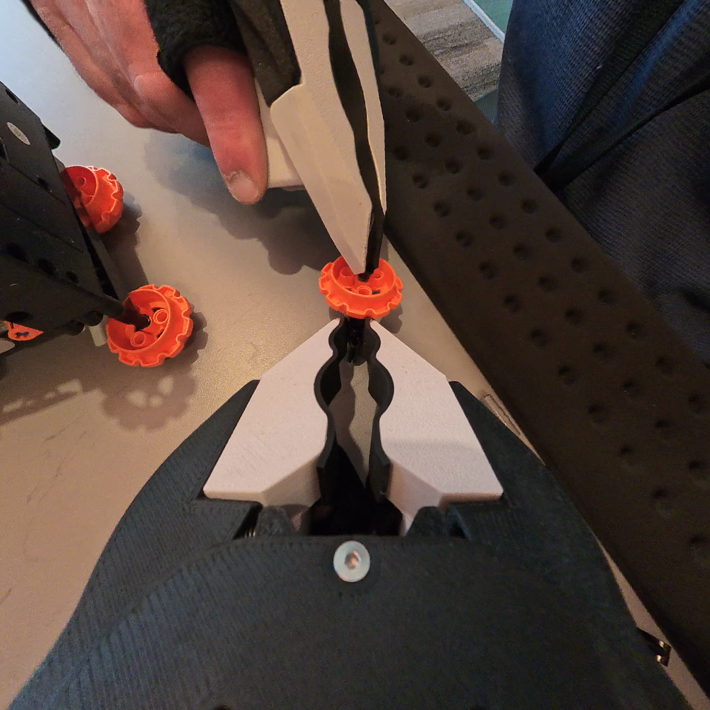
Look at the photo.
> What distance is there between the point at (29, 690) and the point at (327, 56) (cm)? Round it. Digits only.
16
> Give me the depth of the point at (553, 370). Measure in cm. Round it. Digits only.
14
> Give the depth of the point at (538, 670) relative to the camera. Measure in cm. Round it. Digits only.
4
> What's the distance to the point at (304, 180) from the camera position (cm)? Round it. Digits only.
11
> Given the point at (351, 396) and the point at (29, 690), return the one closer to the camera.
point at (29, 690)
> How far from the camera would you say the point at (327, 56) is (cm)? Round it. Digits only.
10
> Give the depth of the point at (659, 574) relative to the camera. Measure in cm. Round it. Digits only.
13
